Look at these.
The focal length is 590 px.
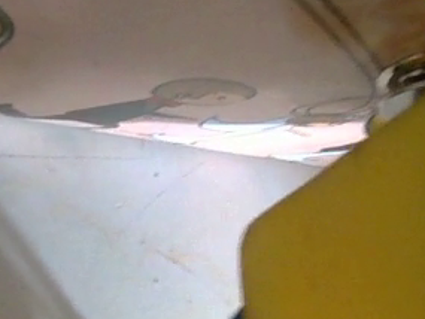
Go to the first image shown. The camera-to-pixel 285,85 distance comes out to 83 mm.
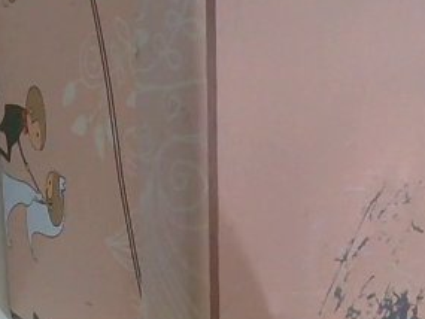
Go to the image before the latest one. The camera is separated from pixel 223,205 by 123 mm.
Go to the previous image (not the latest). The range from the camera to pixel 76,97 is 82 mm.
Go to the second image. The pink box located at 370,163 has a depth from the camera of 97 mm.
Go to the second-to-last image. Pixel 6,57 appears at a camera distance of 65 mm.
